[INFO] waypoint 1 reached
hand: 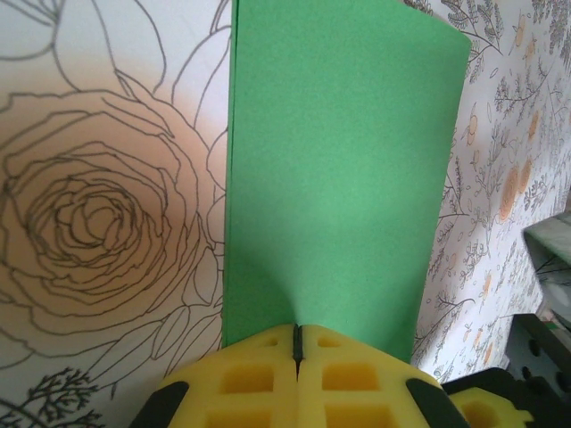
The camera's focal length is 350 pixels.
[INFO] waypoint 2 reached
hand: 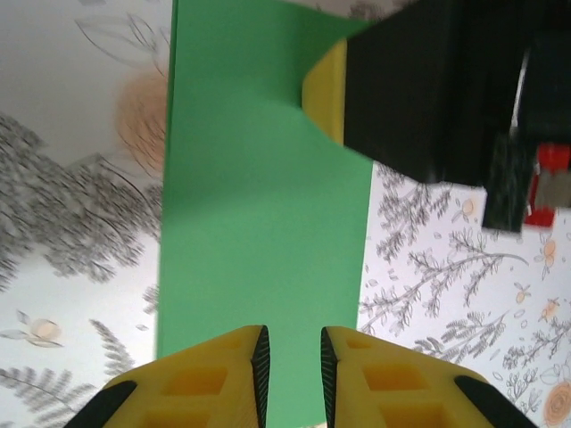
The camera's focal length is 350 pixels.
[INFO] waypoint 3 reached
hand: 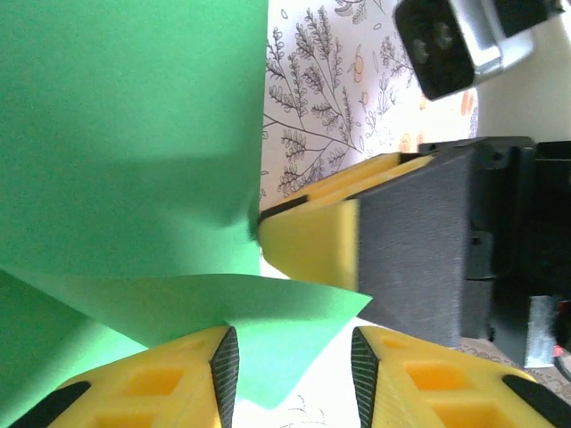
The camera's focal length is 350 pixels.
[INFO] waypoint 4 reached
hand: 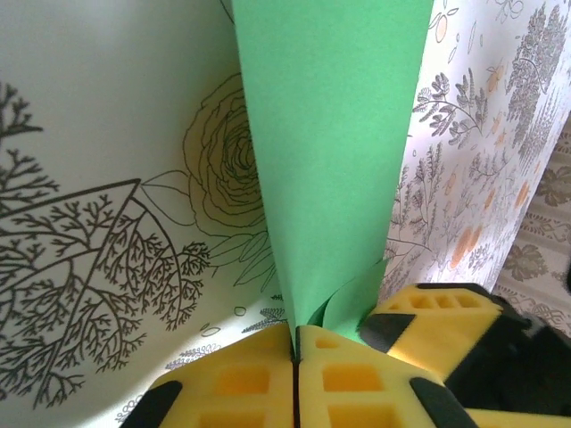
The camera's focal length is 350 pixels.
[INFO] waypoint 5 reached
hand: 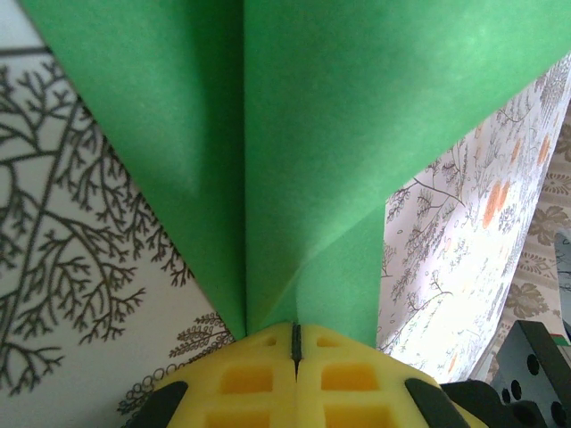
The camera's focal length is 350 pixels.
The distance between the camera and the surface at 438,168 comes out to 6.0 inches.
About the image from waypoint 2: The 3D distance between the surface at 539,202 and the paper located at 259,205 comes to 4.1 inches.
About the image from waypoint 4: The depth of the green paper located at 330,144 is 3.7 inches.
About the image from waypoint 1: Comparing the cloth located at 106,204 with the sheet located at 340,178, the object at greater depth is the sheet.
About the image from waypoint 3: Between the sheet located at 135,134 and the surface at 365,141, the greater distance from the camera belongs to the surface at 365,141.
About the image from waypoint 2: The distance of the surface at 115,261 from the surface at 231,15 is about 4.3 inches.
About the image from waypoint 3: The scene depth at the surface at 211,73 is 4.3 inches.
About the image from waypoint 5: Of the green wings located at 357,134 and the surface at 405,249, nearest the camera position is the green wings located at 357,134.
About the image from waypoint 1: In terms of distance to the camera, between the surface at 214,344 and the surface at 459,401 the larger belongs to the surface at 459,401.
